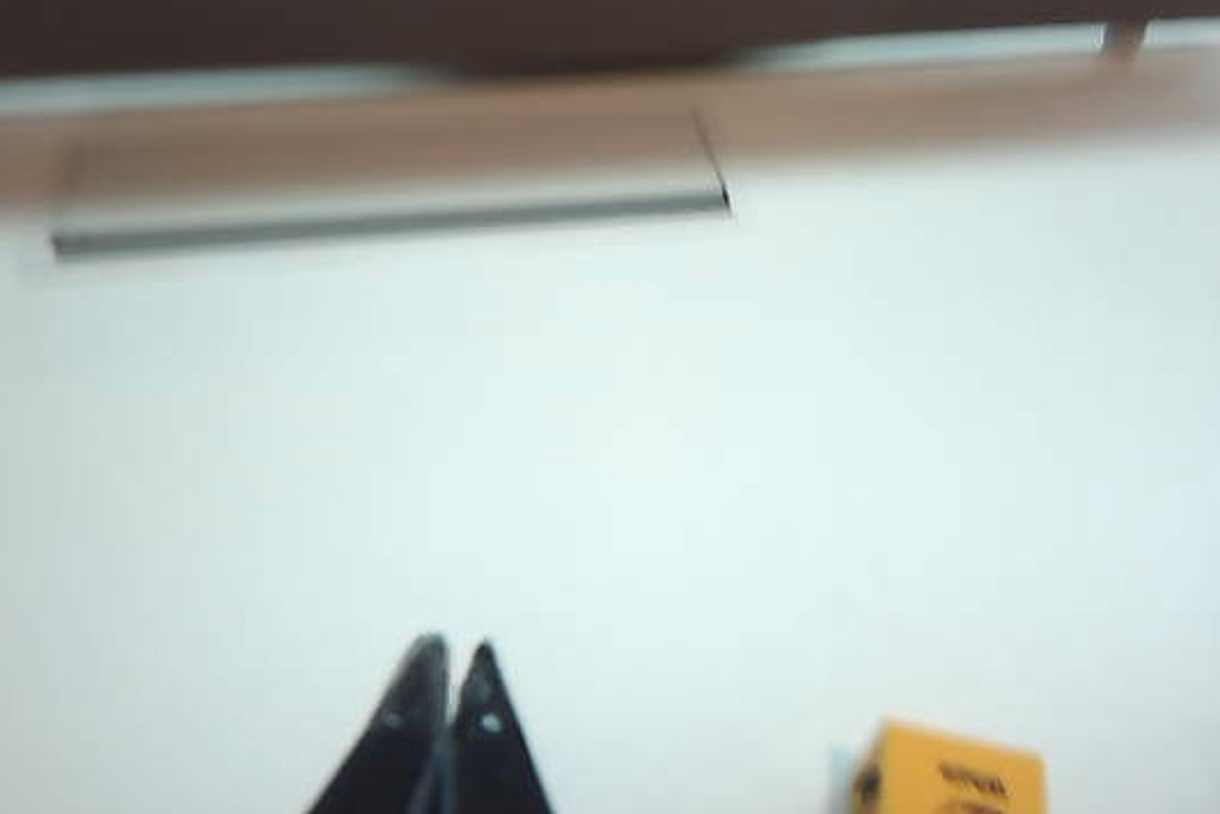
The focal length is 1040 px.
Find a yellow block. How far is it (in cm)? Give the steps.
Position in the image: (918, 769)
Edges: (861, 768), (1042, 768)
Apparent size = 1042 - 861 = 181 px
Physical size ~ 5.6 cm
Depth = focal length * physical size / apparent size = 1040 * 5.6 / 181 = 32.2 cm
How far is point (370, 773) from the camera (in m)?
0.08
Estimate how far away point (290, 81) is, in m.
0.69
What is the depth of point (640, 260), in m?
0.57
